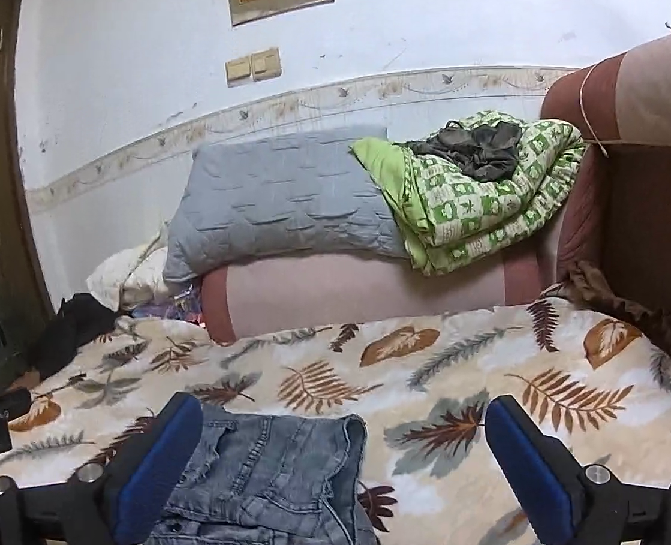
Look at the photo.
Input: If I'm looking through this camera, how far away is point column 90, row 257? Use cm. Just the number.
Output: 120
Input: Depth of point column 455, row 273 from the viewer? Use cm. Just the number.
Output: 75
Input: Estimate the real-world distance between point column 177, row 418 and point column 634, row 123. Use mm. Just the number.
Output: 763
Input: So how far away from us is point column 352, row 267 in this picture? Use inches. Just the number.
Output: 31
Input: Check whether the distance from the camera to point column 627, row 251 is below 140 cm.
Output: yes
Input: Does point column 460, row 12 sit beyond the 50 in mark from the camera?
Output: no
